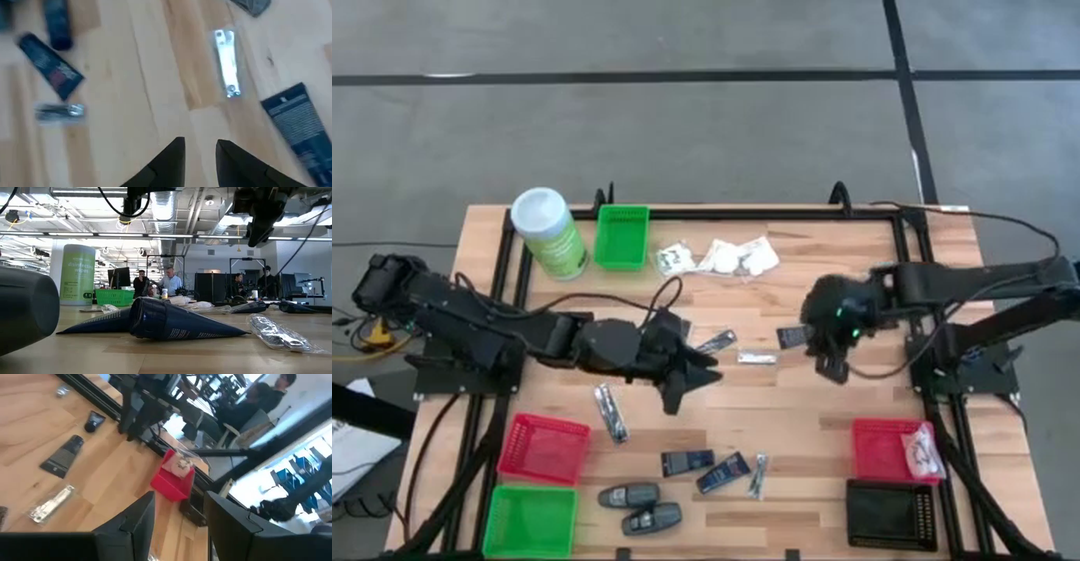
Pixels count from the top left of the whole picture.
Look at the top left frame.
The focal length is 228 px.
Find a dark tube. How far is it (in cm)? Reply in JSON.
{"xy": [303, 139], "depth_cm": 21.3}
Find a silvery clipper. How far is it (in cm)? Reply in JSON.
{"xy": [226, 62], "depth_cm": 25.5}
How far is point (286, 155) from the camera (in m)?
0.234
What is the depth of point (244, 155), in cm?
8.5
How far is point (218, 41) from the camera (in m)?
0.261
